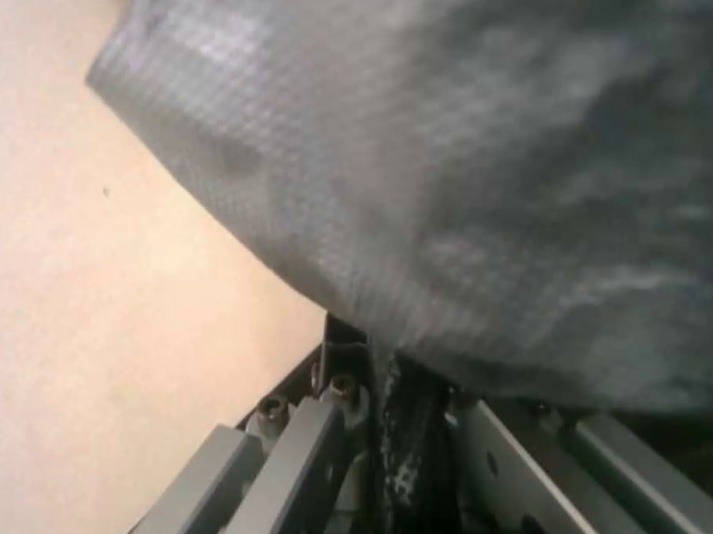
Between the point at [59, 317] and the point at [15, 167], the more distant from the lens is the point at [59, 317].
The depth at the point at [40, 291] is 32.5 cm.
From the lens, the point at [19, 509] is about 39.4 cm away.
distance from the point at [3, 498] to the point at [15, 167] is roughly 27.5 cm
